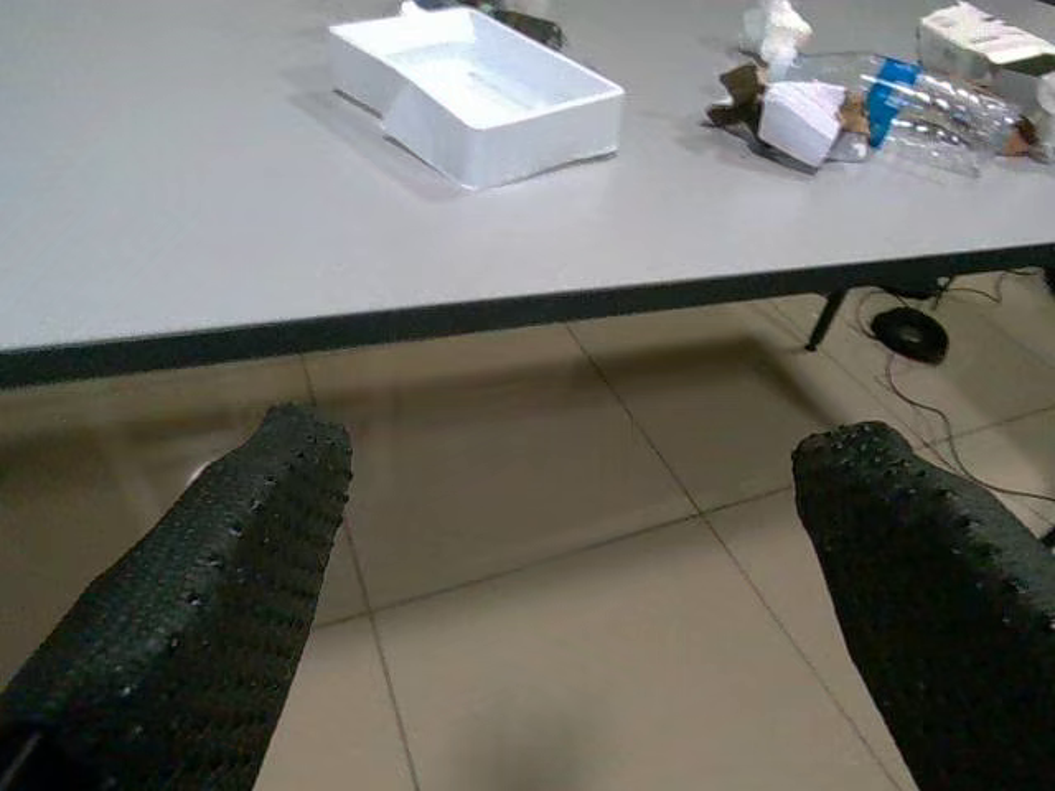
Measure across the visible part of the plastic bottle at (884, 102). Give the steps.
Physical size ≈ 14.6 cm
Opposite edges: (788, 67), (1003, 146)
Apparent size = sqrt((1003 - 788)^2 + (146 - 67)^2) = 229 px
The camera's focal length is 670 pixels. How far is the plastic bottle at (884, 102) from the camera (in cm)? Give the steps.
Distance from the camera = focal length * physical size / apparent size = 670 * 14.6 / 229 = 42.7 cm
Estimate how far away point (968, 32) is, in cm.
54.9
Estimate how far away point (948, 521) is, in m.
0.071
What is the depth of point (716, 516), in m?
1.106
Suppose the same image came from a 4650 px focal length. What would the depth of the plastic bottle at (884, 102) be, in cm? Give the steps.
Distance from the camera = focal length * physical size / apparent size = 4650 * 14.6 / 229 = 296.5 cm
